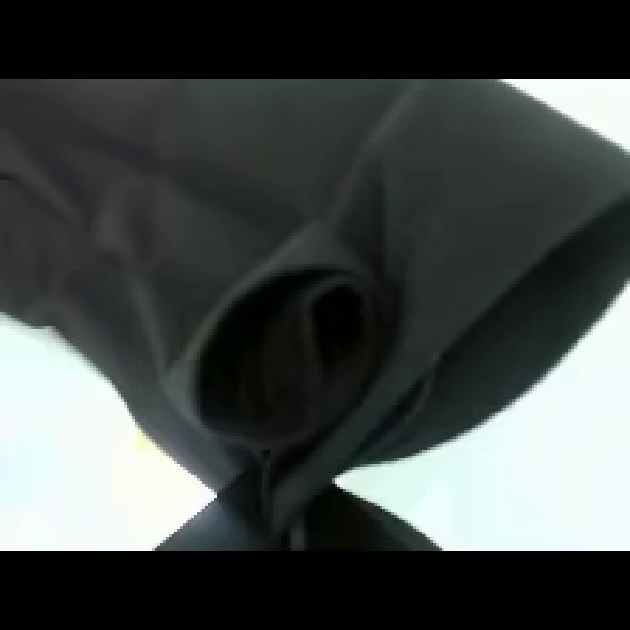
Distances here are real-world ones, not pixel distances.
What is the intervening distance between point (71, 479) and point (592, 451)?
1.173 feet

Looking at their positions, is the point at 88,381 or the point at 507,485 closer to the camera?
the point at 507,485

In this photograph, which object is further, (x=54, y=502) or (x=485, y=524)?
(x=54, y=502)

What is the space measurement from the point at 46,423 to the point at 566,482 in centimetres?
35.7

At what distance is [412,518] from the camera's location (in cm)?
34.6

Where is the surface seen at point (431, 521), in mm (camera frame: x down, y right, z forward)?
(91, 83, 340)

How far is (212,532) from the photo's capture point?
139mm

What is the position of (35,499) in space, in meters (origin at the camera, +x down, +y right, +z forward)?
(0.117, -0.186, 0.505)

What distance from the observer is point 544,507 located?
0.308 m

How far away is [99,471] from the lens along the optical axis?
46.9 centimetres

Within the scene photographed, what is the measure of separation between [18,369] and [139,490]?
5.05 inches

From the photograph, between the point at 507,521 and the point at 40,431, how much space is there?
33.8 centimetres

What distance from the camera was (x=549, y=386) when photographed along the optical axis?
29.1cm

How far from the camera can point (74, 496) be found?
488 mm

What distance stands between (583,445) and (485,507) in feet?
0.193

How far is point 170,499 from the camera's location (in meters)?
0.439

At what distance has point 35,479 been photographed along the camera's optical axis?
0.501m

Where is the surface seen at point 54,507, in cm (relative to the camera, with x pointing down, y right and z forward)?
(12.2, -16.9, 49.9)

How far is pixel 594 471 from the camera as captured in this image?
0.291 m

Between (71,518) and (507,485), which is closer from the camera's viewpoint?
(507,485)

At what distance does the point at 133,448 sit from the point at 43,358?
0.304 feet
